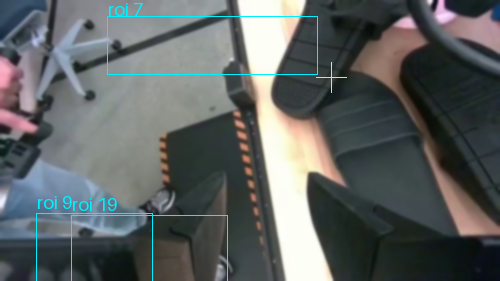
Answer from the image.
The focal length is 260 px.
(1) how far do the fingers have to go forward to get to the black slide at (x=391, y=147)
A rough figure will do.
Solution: 14 centimeters
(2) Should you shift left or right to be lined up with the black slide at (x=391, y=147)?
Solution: Right
